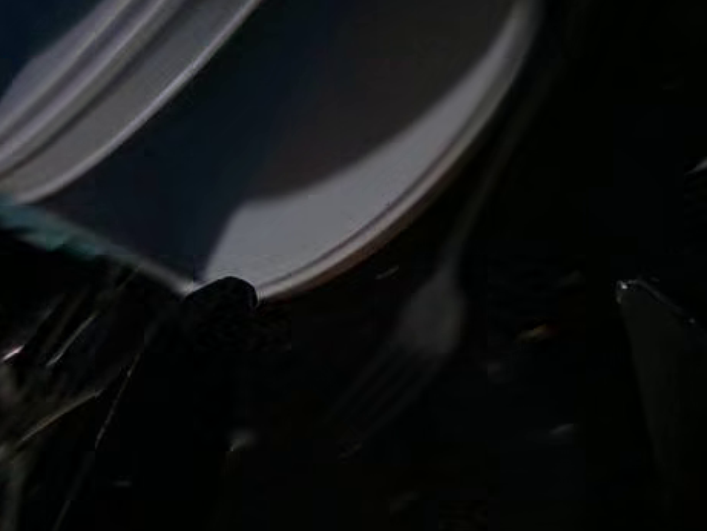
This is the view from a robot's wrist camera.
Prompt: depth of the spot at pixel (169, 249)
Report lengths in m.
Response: Close to 0.324 metres.

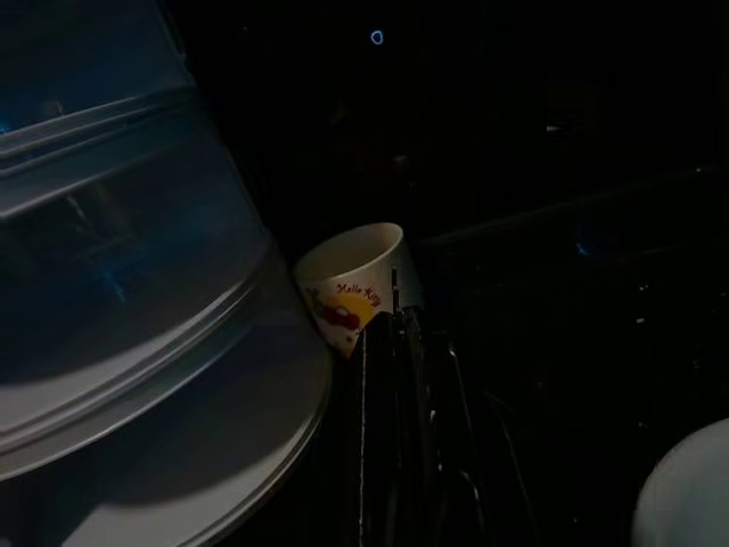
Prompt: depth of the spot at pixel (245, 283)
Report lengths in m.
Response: Close to 0.251 metres.

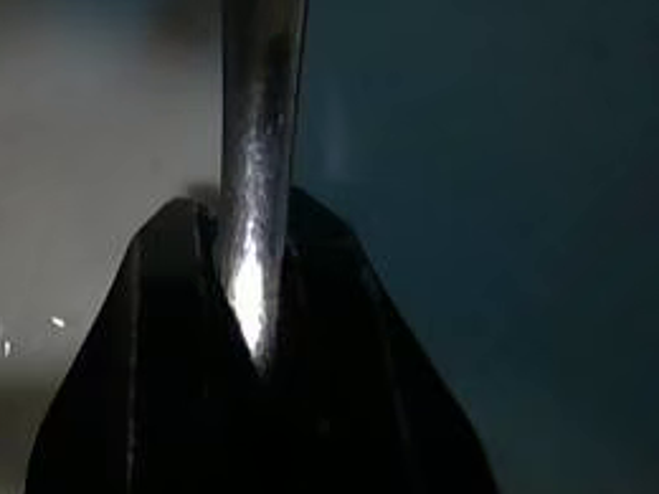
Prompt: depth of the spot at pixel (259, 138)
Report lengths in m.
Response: Close to 0.084 metres.

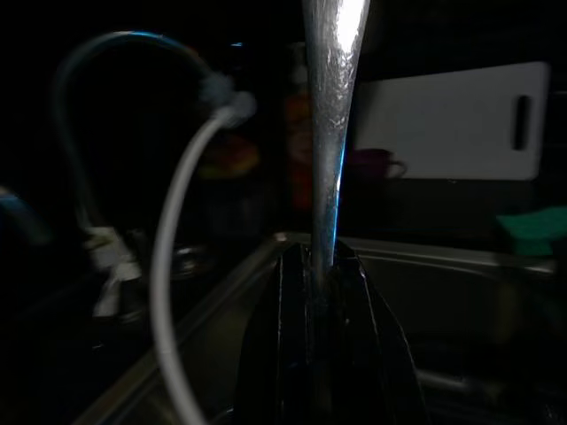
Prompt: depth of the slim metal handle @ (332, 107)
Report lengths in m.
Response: Close to 0.076 metres.

